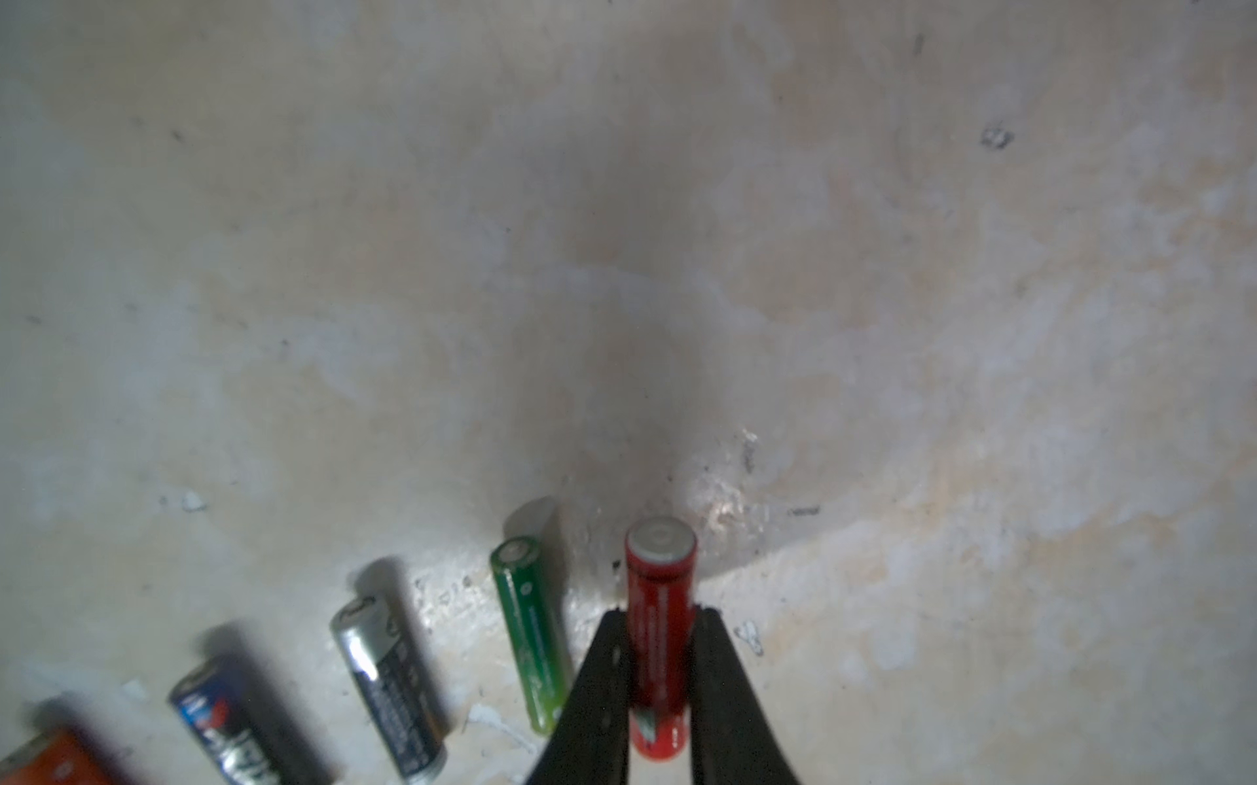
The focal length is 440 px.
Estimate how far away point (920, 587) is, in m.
0.116
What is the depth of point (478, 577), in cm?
9.6
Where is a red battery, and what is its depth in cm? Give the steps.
Location: (659, 652)
Edges: (631, 638), (689, 638)
Span in pixels = 689 - 631 = 58 px
Real span ≈ 1.1 cm
Distance from the camera = focal length * real span / span in pixels = 440 * 1.1 / 58 = 8.3 cm
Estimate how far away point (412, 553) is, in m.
0.093
